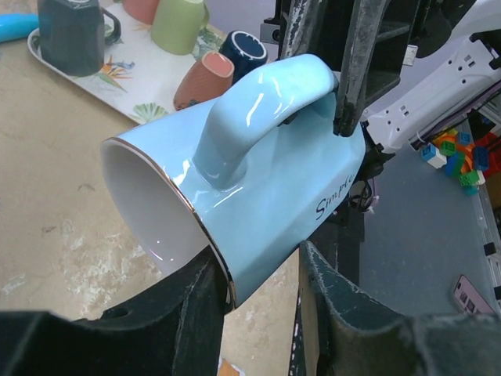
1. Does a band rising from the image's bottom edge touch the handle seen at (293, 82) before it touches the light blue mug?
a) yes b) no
b
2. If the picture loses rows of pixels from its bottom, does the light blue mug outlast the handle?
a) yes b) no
b
